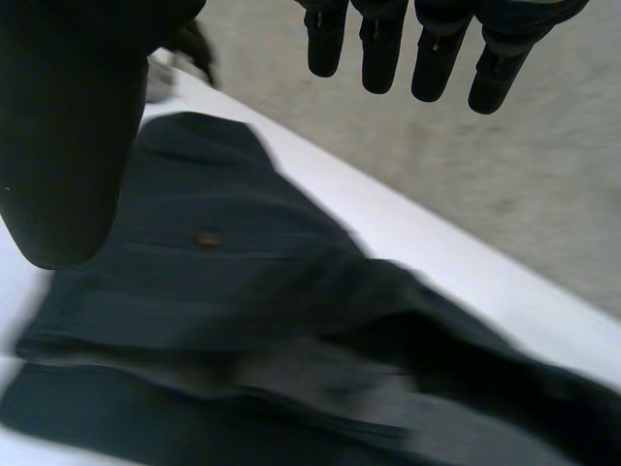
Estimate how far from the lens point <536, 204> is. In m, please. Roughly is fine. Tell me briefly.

Maybe 0.59 m.

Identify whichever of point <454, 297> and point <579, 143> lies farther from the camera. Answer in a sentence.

Point <579, 143> sits farther back.

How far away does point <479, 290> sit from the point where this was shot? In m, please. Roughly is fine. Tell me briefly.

Estimated at 0.47 m.

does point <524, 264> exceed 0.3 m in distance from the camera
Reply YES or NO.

YES.

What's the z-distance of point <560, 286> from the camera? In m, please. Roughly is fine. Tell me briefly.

Roughly 0.60 m.

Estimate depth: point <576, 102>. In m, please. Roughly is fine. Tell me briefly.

Looks like 0.53 m.

